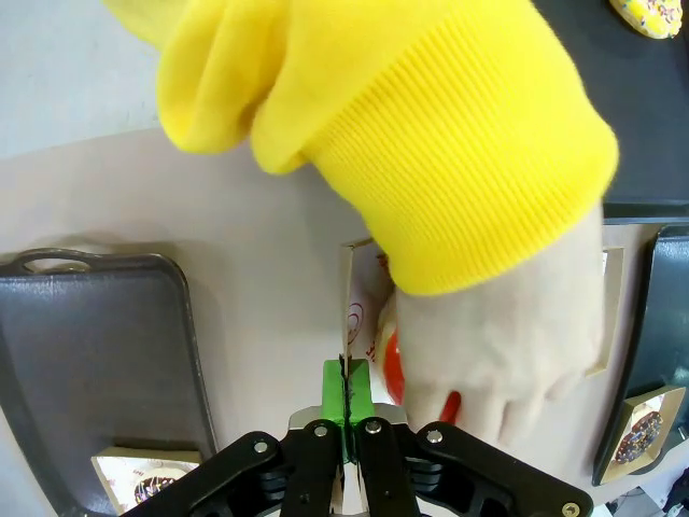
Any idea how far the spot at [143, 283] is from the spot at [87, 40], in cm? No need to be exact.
about 24cm
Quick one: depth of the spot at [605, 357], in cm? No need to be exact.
about 39cm
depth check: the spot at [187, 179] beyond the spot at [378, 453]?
yes
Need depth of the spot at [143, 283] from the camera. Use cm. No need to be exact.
about 32cm
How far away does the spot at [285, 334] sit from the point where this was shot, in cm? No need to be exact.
about 34cm
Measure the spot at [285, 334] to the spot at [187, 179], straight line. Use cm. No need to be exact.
about 16cm
